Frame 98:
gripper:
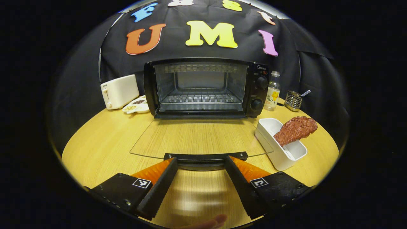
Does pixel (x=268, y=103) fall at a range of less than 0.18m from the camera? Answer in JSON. {"estimate": false}
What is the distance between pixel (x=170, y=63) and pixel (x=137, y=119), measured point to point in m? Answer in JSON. {"estimate_m": 0.240}
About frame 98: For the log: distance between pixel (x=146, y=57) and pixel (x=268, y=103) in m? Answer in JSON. {"estimate_m": 0.716}
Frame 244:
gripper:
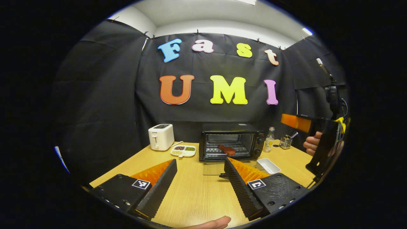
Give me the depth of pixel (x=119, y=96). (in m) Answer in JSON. {"estimate_m": 0.588}
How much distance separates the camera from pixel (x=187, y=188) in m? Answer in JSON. {"estimate_m": 0.274}
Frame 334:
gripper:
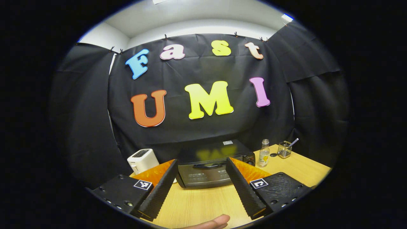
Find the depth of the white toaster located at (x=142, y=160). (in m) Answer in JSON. {"estimate_m": 0.446}
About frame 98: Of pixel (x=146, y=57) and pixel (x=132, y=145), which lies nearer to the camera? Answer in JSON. {"estimate": "pixel (x=132, y=145)"}
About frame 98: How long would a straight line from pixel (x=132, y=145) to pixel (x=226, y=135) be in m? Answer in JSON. {"estimate_m": 0.231}
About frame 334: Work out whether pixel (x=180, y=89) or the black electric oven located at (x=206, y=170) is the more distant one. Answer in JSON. {"estimate": "pixel (x=180, y=89)"}
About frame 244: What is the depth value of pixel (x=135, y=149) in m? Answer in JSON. {"estimate_m": 0.757}
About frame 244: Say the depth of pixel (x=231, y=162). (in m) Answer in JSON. {"estimate_m": 0.124}
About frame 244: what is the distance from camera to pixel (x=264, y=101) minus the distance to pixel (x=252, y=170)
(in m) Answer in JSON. {"estimate_m": 0.716}
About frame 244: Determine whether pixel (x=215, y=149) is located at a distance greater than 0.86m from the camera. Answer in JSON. {"estimate": false}
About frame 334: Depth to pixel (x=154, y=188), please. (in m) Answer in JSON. {"estimate_m": 0.061}
